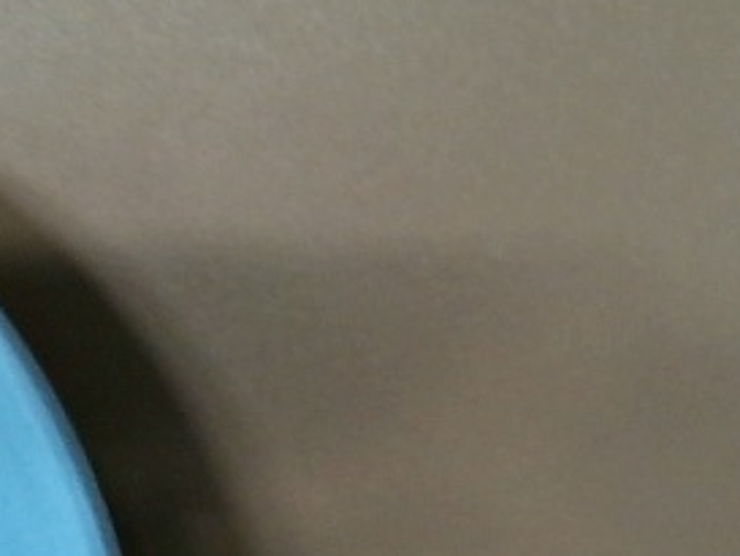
the spot at pixel x=711, y=310 depth (from camera) (millimeters) = 138
measured depth of the spot at pixel x=529, y=112 (millimeters) = 141
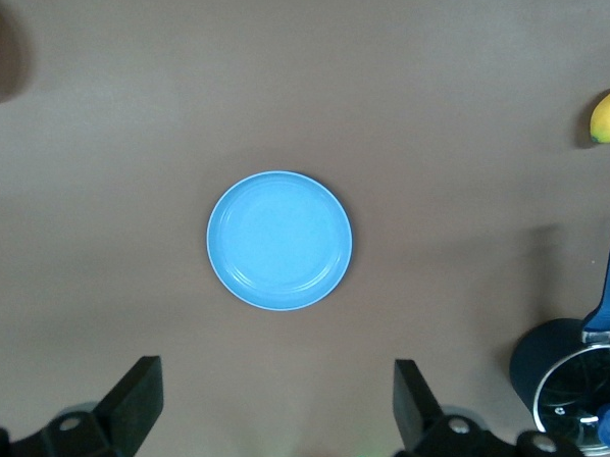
the spot at pixel x=542, y=36 depth (from camera) (millimeters) = 485
measured depth of the spot at pixel x=526, y=99 (millimeters) = 505
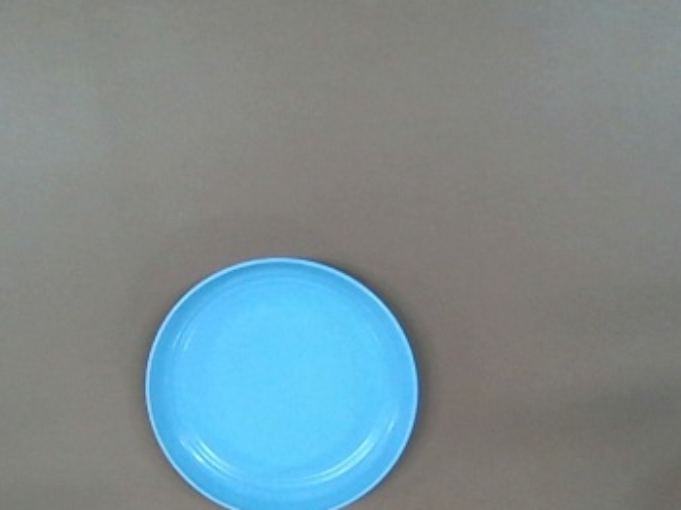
the spot at pixel x=406, y=468 depth (from camera) (millimeters) = 571
measured depth of the spot at pixel x=540, y=22 (millimeters) = 537
